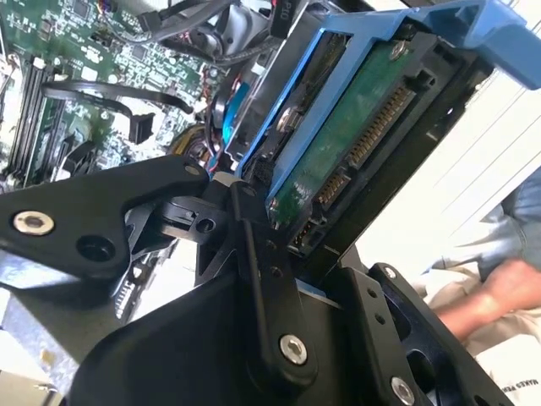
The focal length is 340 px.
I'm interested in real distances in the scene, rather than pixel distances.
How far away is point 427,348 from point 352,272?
0.030m

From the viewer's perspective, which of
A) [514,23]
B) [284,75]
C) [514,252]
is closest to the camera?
[514,23]

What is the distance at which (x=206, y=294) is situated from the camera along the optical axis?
76mm

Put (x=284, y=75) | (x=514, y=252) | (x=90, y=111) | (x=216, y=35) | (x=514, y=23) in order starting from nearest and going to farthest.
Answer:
(x=514, y=23) → (x=284, y=75) → (x=216, y=35) → (x=90, y=111) → (x=514, y=252)

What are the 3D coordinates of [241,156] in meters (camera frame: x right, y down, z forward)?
(-0.020, -0.033, 0.237)

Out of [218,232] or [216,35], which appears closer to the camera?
[218,232]

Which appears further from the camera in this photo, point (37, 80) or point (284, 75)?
point (37, 80)

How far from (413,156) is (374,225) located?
38.3 cm

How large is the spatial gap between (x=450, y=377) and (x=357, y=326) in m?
0.028

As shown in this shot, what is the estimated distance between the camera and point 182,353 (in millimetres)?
61

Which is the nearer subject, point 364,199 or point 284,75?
point 364,199

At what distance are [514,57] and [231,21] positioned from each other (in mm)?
302

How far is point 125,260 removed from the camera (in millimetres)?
67

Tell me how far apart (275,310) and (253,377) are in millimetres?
14

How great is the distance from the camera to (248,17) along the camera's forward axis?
1.061ft

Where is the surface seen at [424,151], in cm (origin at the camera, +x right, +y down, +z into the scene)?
(4.2, -1.4, 9.0)

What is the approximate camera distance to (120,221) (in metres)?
0.075

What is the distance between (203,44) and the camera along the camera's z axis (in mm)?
327

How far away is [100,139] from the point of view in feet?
1.211

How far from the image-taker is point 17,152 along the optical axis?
36.8cm

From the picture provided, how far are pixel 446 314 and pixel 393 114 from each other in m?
0.708

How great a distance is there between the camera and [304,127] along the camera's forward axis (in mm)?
132

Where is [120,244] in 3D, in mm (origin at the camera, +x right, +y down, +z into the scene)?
(-31, 9, 69)
